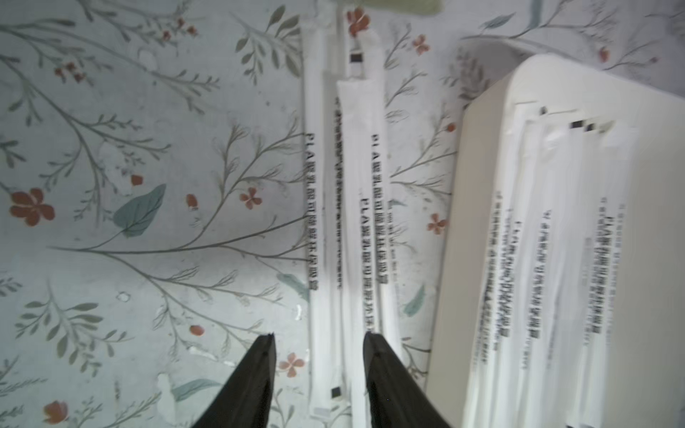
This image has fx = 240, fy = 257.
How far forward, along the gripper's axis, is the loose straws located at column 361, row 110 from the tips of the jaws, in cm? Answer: 9.4 centimetres
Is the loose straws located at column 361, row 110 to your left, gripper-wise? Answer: no
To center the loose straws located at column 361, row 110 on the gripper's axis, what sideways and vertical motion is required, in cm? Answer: right 2.1 centimetres, up 7.4 centimetres
